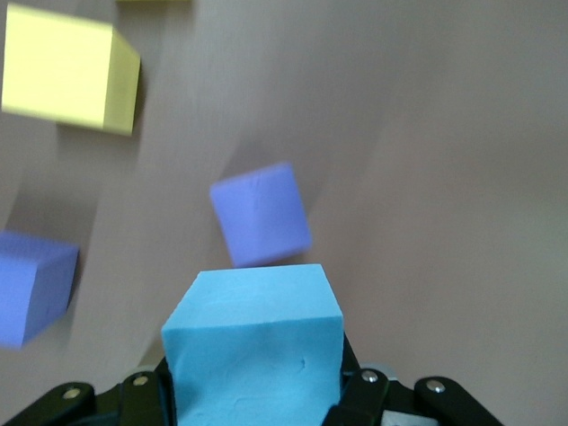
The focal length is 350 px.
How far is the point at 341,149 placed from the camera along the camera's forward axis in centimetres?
30.6

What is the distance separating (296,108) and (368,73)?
0.229 feet

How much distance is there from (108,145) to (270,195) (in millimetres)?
145

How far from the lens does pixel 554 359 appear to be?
0.360 meters

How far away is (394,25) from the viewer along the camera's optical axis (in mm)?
296

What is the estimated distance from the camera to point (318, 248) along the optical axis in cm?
31.5

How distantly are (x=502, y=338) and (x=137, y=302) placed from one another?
35.9cm

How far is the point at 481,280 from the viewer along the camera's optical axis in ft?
1.109

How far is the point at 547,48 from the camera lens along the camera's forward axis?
31.3 centimetres

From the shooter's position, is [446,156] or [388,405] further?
[446,156]

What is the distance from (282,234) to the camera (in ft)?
0.824

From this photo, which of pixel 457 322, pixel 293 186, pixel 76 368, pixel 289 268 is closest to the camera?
pixel 289 268

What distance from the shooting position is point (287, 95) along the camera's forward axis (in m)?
0.294

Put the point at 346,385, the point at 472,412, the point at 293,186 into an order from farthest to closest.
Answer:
the point at 293,186, the point at 346,385, the point at 472,412

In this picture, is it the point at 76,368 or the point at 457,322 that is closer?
the point at 76,368

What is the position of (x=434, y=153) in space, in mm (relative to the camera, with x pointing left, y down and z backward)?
(-137, -54, -315)

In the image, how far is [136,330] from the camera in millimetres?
307

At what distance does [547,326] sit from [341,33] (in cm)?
35.6

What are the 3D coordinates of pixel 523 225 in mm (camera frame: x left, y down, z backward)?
(-234, 12, -335)

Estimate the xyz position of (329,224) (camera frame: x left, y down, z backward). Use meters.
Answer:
(-0.041, 0.010, -0.314)

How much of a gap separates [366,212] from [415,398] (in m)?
0.222

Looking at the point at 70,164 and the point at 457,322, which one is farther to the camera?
the point at 457,322

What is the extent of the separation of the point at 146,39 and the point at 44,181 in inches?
5.58
